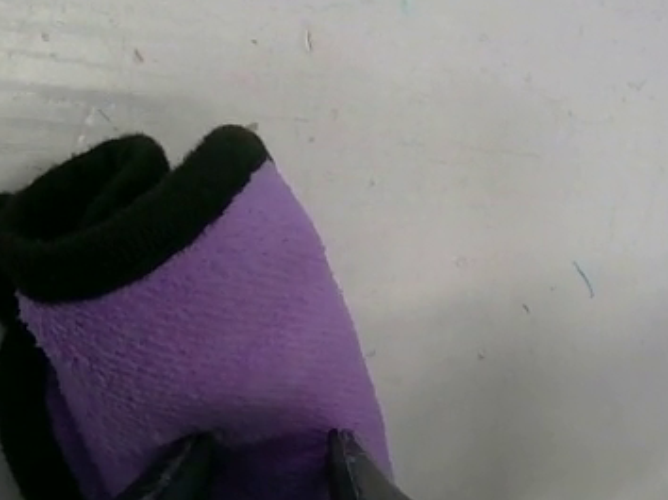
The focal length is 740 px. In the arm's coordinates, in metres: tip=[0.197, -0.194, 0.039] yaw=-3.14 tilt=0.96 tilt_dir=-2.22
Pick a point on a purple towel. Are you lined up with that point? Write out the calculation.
Purple towel: at (182, 310)
Where the gripper would land if it went straight down: (269, 438)
Offset right in the picture ≈ -0.024 m
Offset up in the picture ≈ 0.028 m
Picture right, in the arm's axes = (cos(yaw), sin(yaw)) = (cos(-3.14), sin(-3.14)) = (-1.000, -0.002)
Picture up, in the arm's axes = (-sin(yaw), cos(yaw)) = (0.002, -1.000)
Move = offset right × picture right + offset up × picture up = -0.024 × (-1.000, -0.002) + 0.028 × (0.002, -1.000) = (0.024, -0.028) m
Target = tip + move = (0.197, -0.194) + (0.024, -0.028) = (0.221, -0.222) m
Length of the move = √(0.024² + (-0.028)²) = 0.037 m
Lined up (within 0.02 m)? 0.037 ≥ 0.02, so no
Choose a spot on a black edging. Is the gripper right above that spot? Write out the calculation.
Black edging: at (102, 217)
Where the gripper would land if it went straight down: (269, 438)
Offset right in the picture ≈ -0.033 m
Offset up in the picture ≈ 0.043 m
Picture right, in the arm's axes = (cos(yaw), sin(yaw)) = (cos(-3.14), sin(-3.14)) = (-1.000, -0.002)
Picture up, in the arm's axes = (-sin(yaw), cos(yaw)) = (0.002, -1.000)
Move = offset right × picture right + offset up × picture up = -0.033 × (-1.000, -0.002) + 0.043 × (0.002, -1.000) = (0.033, -0.043) m
Target = tip + move = (0.197, -0.194) + (0.033, -0.043) = (0.230, -0.237) m
Length of the move = √(0.033² + (-0.043)²) = 0.054 m
Lined up (within 0.02 m)? 0.054 ≥ 0.02, so no
